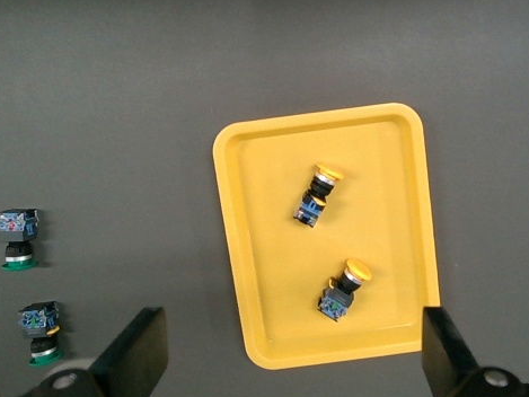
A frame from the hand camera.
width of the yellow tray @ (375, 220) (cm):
26.5
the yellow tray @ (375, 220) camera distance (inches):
23.3
